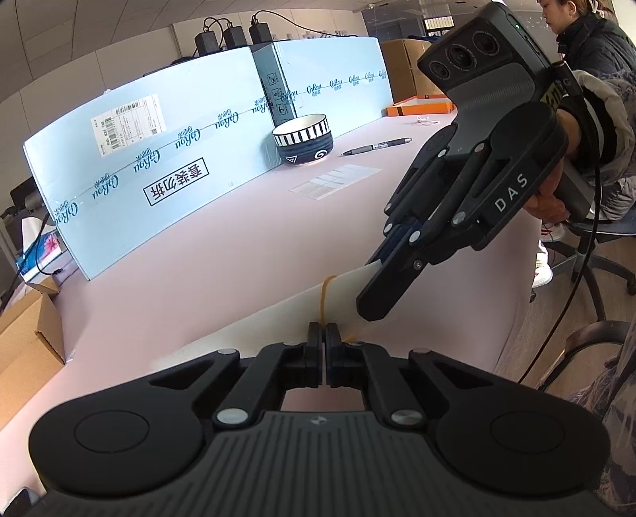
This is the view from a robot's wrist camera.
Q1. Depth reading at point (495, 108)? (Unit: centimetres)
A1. 14.0 centimetres.

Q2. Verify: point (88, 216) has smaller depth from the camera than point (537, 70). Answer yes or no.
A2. No.

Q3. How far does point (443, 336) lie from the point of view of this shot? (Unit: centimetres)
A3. 16.7 centimetres.

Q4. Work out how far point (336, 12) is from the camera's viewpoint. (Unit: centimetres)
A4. 445.8 centimetres.

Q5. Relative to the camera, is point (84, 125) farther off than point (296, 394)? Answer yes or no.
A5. Yes.

